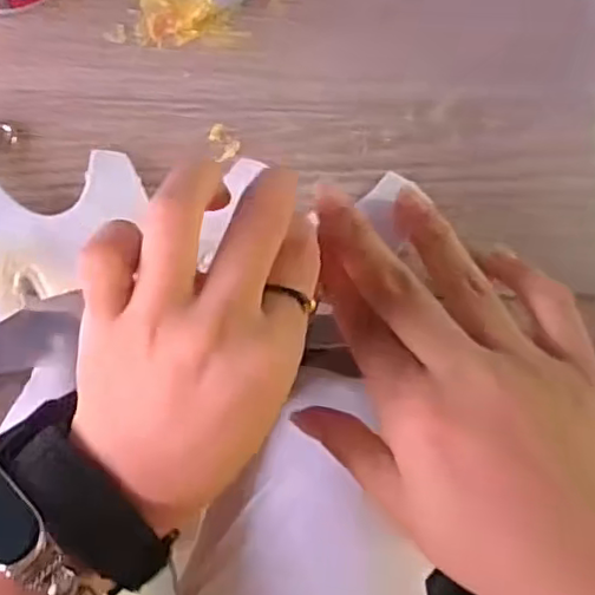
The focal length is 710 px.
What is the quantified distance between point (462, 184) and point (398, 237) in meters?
0.033

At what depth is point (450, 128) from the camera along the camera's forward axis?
0.304 meters

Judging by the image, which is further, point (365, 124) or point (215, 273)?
point (365, 124)

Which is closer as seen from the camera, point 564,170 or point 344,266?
point 344,266

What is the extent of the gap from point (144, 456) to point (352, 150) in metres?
0.153

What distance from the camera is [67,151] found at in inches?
11.00

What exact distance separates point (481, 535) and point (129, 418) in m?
0.114

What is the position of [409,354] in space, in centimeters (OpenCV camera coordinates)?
(3.6, 2.0, 25.7)

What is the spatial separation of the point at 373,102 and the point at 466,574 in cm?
17.9

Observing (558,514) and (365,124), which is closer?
(558,514)

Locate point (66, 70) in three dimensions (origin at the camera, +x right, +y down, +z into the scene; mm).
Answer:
(-94, -93, 286)

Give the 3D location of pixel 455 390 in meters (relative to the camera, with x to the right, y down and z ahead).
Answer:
(0.048, 0.031, 0.245)

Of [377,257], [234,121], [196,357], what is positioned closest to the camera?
[196,357]

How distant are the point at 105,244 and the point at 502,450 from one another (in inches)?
5.34

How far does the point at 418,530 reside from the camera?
0.797 ft

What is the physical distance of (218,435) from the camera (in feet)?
0.725

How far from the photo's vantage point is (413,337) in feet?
0.844

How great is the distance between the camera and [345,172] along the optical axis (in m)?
0.301

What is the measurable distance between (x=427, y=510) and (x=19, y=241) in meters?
0.170

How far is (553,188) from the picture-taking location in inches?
12.12

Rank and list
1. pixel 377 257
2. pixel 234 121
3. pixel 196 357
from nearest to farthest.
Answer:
pixel 196 357, pixel 377 257, pixel 234 121

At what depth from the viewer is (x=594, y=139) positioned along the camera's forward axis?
1.026 ft

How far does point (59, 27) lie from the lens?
28.7cm
